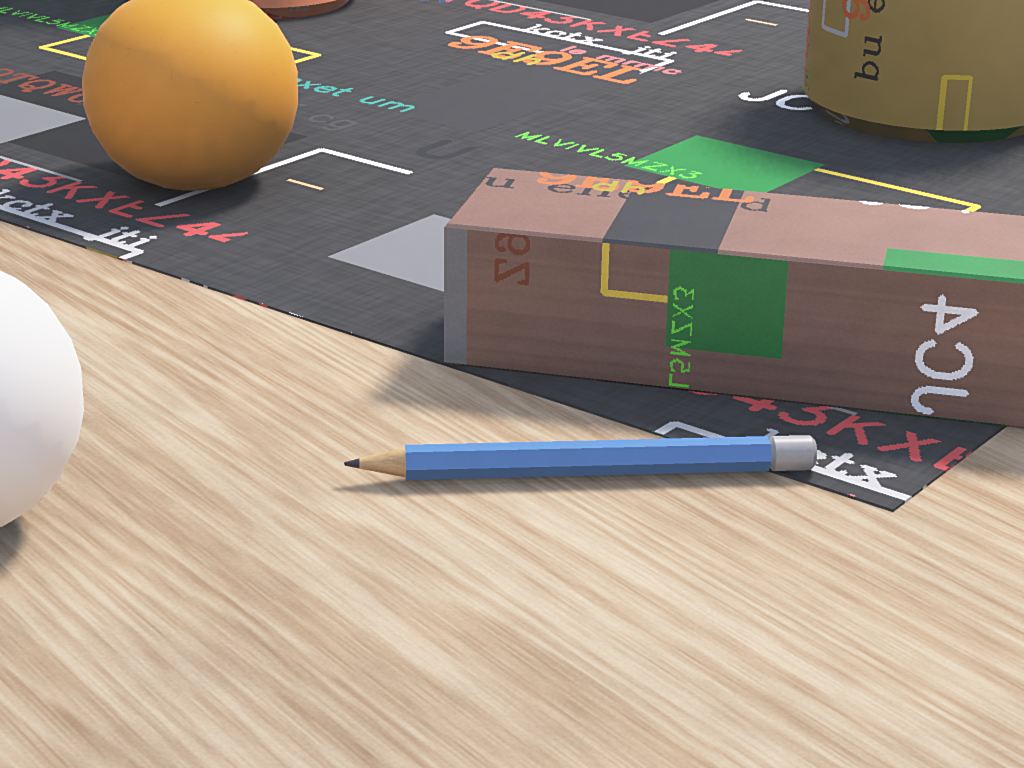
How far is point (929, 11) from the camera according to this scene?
0.655 meters

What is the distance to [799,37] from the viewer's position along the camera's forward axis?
2.623 feet

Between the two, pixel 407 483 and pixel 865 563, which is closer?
pixel 865 563

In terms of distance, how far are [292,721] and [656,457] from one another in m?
0.118

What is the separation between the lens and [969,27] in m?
0.655

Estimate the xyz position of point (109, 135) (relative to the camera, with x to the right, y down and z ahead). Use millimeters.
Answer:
(-116, -72, 599)

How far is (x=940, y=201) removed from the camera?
2.041 ft

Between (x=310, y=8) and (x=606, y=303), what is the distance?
36.5 cm

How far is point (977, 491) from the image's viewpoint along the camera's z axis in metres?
0.447

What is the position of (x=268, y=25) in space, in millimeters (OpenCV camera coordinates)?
(-71, -105, 605)

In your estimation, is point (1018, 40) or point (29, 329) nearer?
point (29, 329)

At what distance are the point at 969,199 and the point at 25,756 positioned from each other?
371mm

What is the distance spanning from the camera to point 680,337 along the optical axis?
485 mm

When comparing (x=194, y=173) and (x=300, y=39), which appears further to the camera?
(x=300, y=39)

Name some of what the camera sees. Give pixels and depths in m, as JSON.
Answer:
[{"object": "pencil", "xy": [594, 457], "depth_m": 0.445}]

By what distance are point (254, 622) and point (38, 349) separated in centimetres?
6.8

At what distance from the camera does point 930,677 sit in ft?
1.238

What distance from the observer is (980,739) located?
359mm
